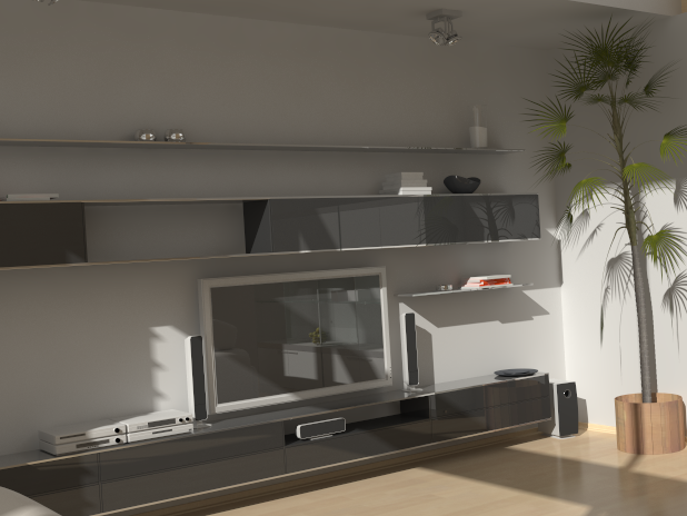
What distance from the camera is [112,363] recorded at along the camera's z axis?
5.17 m

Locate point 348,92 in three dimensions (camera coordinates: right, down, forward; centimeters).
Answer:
(3, -101, 603)

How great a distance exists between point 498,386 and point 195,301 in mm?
2047

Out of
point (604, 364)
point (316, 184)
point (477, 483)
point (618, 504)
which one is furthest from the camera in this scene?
point (604, 364)

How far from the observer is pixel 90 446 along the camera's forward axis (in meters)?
4.82

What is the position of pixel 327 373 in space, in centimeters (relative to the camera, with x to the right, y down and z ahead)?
(-9, 67, 578)

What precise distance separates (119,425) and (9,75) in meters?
1.79

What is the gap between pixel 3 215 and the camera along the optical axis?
460cm

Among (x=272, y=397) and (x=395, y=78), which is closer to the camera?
(x=272, y=397)

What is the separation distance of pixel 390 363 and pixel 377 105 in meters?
1.60

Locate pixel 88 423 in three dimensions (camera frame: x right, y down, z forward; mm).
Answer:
(-1275, 828, 5046)

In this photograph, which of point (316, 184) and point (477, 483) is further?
point (316, 184)

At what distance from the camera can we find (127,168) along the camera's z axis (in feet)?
17.2

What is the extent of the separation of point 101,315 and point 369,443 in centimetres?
167

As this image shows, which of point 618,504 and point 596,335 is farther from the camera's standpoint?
point 596,335

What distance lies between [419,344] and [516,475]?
1082 mm

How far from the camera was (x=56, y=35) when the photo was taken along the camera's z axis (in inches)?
199

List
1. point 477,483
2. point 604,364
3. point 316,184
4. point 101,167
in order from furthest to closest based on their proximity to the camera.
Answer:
1. point 604,364
2. point 316,184
3. point 477,483
4. point 101,167

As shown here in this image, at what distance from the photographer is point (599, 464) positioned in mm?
5739

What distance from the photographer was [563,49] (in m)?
6.85

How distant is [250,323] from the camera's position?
5.51 m

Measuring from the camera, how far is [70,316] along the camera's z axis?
5061 mm

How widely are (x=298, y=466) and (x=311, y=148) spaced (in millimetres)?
1798
